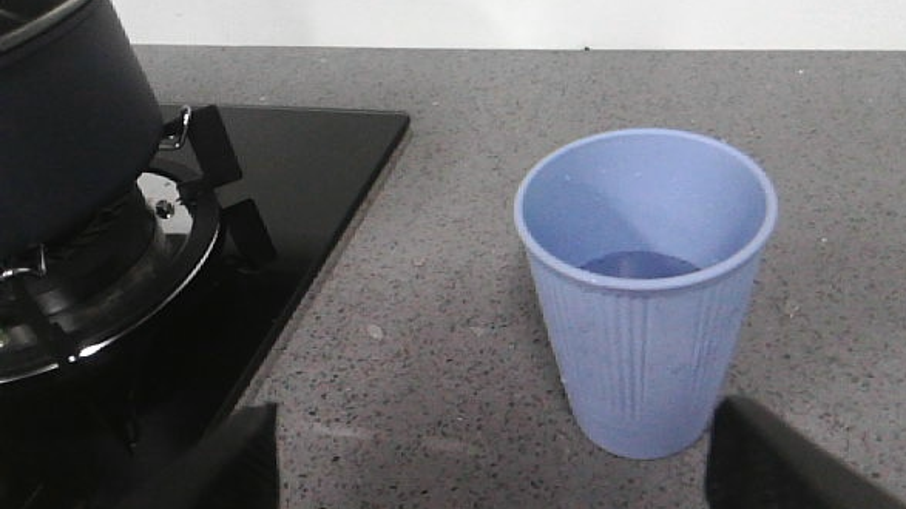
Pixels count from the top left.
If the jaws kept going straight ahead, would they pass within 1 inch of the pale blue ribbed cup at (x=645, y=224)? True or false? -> False.
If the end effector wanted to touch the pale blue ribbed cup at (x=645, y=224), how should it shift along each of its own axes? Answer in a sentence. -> Measured from the fingertips in the gripper's frame, the pale blue ribbed cup at (x=645, y=224) lies 2.3 inches to the right, 0.9 inches down and 6.9 inches forward.
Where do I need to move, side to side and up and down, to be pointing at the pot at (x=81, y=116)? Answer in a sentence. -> Slide 6.9 inches to the left and 0.4 inches up.
